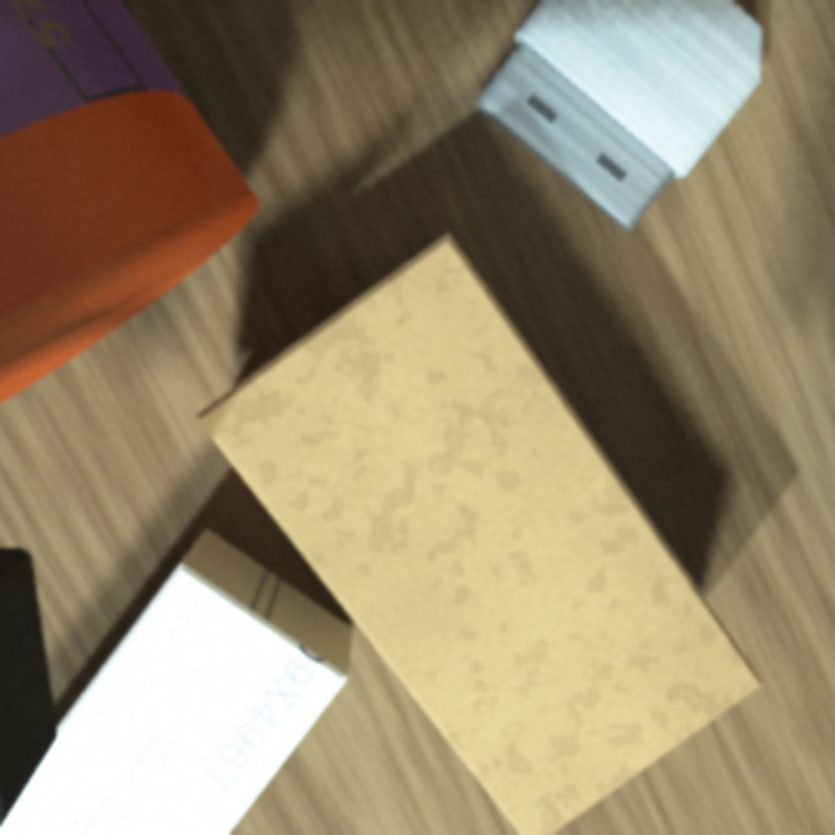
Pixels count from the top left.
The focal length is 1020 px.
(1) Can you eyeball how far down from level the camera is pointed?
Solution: Around 82 degrees
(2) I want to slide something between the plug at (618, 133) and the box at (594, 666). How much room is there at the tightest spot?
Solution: Around 2.1 cm
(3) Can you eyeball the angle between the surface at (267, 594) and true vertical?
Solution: Around 0 degrees
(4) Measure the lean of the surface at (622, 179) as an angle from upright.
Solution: Around 90 degrees
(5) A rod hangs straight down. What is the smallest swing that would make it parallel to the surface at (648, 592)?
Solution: Around 90 degrees
